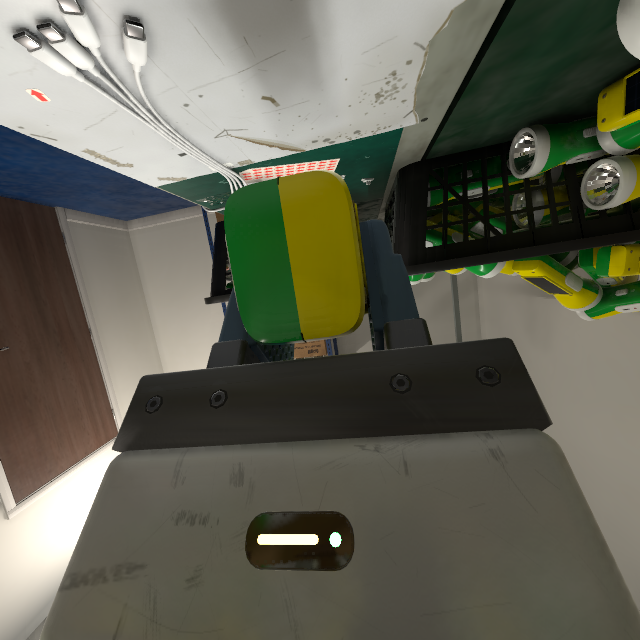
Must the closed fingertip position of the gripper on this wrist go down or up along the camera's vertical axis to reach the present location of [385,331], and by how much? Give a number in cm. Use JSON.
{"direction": "down", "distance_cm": 2.9}

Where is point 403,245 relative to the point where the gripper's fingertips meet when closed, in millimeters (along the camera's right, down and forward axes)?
(120, -84, 286)

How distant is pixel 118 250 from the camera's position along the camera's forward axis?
9.261ft

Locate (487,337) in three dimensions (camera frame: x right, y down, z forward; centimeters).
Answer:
(148.5, 15.5, 251.5)

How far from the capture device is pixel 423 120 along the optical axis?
0.294m

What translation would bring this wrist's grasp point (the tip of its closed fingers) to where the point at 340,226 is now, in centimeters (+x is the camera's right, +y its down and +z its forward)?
(0.3, 0.4, -6.4)

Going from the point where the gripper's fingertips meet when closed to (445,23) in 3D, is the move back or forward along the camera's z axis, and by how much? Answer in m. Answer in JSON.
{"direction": "forward", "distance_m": 0.047}

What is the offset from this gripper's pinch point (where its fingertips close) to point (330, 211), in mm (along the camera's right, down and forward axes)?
(1, 1, -64)

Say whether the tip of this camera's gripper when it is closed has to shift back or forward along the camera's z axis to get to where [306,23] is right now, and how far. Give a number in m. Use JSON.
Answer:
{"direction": "forward", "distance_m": 0.032}

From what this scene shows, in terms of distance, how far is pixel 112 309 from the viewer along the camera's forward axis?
266.8 cm

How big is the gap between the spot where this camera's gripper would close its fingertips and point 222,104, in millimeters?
184

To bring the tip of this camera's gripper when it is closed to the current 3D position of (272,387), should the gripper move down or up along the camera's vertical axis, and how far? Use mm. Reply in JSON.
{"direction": "down", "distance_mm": 41}

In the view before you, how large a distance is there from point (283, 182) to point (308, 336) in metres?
0.037

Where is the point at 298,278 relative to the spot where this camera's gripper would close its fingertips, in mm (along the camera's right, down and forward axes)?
(-7, 15, -61)

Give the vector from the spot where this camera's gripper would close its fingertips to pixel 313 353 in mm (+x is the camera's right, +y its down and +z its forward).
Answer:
(-60, 324, 2399)

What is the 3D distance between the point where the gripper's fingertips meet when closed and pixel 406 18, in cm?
16.6

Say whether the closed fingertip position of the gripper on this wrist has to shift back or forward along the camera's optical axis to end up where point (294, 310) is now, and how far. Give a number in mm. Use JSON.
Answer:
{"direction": "back", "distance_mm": 60}

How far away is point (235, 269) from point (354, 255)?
29 mm

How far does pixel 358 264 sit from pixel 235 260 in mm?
30

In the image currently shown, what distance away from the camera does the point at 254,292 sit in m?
0.070
